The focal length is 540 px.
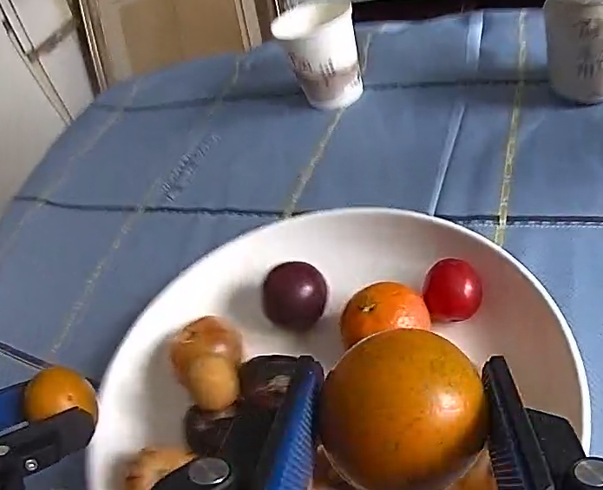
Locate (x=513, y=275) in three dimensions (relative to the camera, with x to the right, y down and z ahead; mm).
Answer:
(105, 16, 252)

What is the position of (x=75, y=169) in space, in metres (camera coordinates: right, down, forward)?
(-0.260, -0.082, 0.566)

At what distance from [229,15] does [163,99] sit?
0.76m

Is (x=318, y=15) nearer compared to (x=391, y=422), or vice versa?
(x=391, y=422)

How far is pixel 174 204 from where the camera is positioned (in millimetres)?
455

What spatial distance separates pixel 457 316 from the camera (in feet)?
0.86

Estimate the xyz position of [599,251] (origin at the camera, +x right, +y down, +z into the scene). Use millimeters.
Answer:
(173, 4, 278)

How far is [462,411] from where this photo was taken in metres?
0.09

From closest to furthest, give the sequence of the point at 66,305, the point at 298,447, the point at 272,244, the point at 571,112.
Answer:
the point at 298,447 < the point at 272,244 < the point at 571,112 < the point at 66,305

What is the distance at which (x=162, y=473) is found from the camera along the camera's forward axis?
9.40 inches

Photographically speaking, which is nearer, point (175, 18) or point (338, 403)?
point (338, 403)

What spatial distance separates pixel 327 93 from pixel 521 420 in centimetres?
41.2

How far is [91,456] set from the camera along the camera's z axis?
0.26 m

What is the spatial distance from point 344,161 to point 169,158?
19.2 centimetres

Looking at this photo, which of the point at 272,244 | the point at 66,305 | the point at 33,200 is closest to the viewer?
the point at 272,244

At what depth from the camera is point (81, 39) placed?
1.49 metres

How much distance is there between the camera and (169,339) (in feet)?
1.04

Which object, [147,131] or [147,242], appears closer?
[147,242]

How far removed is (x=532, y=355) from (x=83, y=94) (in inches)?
63.96

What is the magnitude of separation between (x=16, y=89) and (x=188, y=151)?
113.8 cm

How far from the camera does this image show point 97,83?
1575 millimetres

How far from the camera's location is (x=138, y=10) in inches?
52.57

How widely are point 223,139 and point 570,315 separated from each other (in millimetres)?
354
